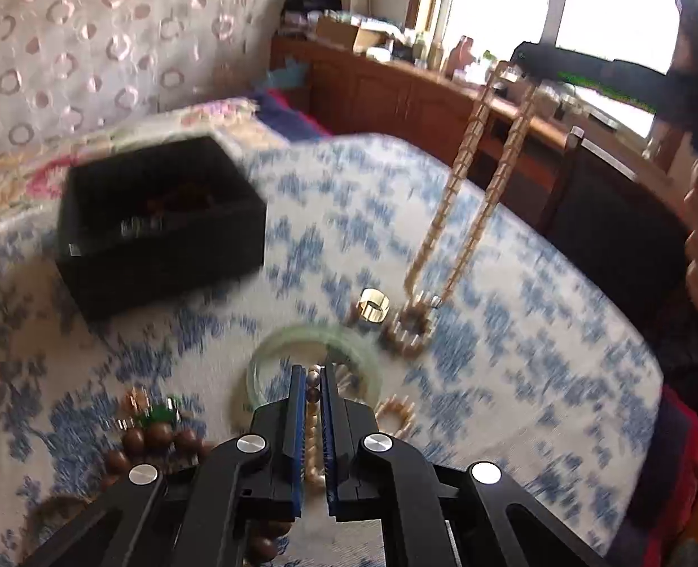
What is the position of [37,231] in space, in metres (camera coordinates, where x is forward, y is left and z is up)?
(0.214, 0.274, 0.049)

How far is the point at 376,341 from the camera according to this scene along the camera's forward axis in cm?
21.2

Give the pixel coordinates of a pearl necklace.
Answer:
(478, 176)

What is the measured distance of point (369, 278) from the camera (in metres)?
0.25

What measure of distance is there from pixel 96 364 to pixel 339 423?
15.6 centimetres

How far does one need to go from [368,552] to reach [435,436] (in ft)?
0.24

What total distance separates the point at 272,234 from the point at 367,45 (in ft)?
5.53

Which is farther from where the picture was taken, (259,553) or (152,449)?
(152,449)

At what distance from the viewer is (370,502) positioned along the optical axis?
6.7 centimetres

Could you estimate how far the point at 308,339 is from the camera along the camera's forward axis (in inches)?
7.98

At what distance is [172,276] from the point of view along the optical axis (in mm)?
189

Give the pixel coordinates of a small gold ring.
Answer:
(373, 304)

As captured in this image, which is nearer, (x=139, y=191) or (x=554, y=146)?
(x=139, y=191)

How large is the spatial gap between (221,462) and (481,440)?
6.22 inches

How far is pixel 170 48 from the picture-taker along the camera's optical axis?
1.42 metres

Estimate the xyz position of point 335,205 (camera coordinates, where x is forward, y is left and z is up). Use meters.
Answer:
(0.311, 0.012, 0.071)

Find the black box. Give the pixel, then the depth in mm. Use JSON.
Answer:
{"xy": [162, 227], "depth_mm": 165}

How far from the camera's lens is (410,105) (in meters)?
1.36

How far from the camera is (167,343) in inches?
7.02

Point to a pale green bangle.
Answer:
(314, 363)

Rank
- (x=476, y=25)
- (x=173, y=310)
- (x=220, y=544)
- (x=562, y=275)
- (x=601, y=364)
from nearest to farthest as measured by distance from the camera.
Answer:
(x=220, y=544) < (x=173, y=310) < (x=601, y=364) < (x=562, y=275) < (x=476, y=25)
